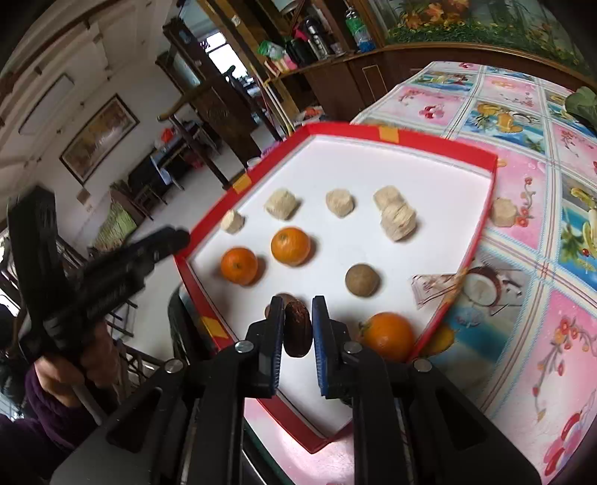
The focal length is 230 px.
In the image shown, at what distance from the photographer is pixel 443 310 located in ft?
0.33

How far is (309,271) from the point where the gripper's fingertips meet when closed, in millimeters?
59

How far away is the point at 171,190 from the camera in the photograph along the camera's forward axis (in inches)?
139.15

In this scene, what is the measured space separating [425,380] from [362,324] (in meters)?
0.08

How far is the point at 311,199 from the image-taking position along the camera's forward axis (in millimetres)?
237

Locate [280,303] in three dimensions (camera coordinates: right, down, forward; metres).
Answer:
(-0.008, 0.029, 0.111)

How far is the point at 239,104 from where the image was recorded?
3.04 m

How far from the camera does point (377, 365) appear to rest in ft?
0.23

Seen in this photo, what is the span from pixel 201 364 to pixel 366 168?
231 mm

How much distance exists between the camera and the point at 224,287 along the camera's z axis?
220mm

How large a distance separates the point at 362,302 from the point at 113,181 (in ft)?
17.23

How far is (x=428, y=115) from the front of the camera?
256mm

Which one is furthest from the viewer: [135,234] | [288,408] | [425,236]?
[135,234]

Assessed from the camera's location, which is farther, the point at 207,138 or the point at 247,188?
the point at 207,138

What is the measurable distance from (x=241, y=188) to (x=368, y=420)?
28.1 cm

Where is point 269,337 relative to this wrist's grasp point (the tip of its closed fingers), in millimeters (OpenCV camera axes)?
(-12, 0, -44)

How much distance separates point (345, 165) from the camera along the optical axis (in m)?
0.25

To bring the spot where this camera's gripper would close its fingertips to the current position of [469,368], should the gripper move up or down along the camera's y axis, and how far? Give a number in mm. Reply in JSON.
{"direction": "down", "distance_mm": 37}

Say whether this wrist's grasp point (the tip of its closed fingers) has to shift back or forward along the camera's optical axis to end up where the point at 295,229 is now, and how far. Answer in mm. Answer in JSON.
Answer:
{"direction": "forward", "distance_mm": 55}

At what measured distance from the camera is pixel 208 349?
195mm

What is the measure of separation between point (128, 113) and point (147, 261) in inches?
208.30

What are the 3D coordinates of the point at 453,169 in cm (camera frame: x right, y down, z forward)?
(15.3, -7.5, 17.6)

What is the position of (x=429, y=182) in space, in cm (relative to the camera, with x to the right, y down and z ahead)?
(12.4, -5.9, 18.2)

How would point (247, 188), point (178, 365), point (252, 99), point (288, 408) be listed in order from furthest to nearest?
point (252, 99), point (247, 188), point (288, 408), point (178, 365)

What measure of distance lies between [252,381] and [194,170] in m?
4.20

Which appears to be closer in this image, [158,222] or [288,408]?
[288,408]

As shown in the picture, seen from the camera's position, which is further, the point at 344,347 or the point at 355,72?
the point at 355,72
